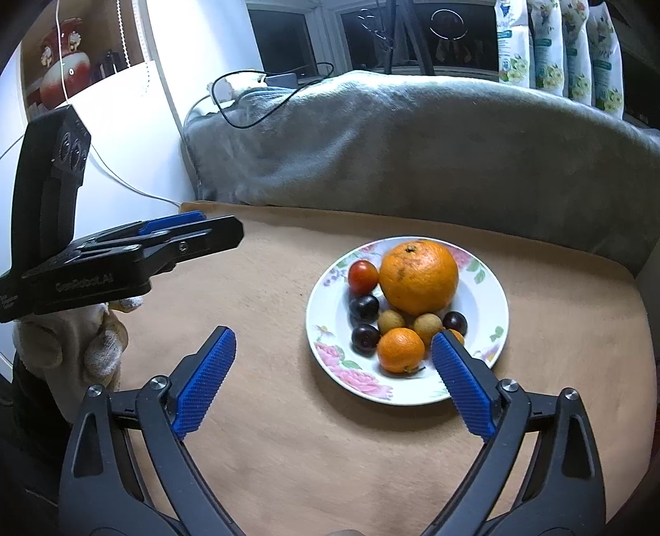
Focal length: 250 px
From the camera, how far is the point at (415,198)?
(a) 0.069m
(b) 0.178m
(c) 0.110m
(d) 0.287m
d

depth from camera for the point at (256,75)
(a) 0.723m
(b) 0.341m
b

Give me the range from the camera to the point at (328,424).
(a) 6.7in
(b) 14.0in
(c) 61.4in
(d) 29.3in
a

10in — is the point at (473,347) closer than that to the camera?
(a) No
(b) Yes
b

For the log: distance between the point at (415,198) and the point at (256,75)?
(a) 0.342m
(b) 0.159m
a

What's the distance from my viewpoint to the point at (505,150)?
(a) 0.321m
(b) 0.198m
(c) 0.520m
b

